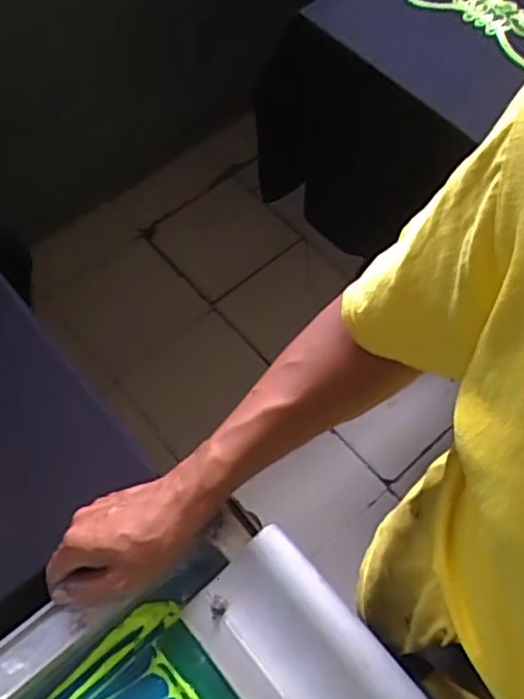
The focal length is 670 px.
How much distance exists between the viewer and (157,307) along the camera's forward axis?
4.975 ft

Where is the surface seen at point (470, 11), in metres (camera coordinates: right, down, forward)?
(0.264, -0.429, 0.854)

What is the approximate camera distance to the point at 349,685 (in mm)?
447

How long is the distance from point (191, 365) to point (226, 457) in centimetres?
105.7

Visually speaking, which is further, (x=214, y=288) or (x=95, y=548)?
(x=214, y=288)

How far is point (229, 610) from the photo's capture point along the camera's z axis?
48.2cm

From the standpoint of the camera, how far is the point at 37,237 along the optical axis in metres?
1.420

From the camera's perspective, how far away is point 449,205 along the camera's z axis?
33.2cm

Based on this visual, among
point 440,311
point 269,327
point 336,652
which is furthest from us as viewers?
point 269,327

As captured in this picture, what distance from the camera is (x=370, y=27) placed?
0.871 m

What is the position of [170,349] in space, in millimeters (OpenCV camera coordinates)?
(-203, 1, 1512)

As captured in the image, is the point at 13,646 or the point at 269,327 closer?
the point at 13,646

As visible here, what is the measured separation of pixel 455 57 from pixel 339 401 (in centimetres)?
56.2

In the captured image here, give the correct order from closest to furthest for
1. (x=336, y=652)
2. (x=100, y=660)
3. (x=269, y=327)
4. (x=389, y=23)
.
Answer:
(x=336, y=652), (x=100, y=660), (x=389, y=23), (x=269, y=327)

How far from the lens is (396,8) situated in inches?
34.26

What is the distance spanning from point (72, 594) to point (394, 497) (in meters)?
0.959

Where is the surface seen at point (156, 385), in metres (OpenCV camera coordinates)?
(-0.233, 0.080, 1.494)

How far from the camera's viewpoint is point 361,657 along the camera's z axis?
1.482 ft

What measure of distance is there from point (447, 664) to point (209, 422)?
1.136 metres

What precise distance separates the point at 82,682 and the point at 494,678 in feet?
0.964

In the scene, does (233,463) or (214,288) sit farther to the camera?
(214,288)

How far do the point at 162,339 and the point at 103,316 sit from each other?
0.139 meters

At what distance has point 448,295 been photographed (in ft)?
1.111
